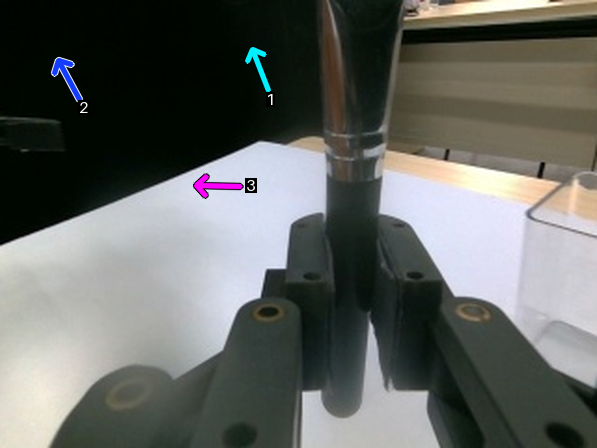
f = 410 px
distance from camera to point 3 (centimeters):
54.7
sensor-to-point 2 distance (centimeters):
79.5
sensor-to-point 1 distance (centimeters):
113.4
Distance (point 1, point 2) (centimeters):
50.8
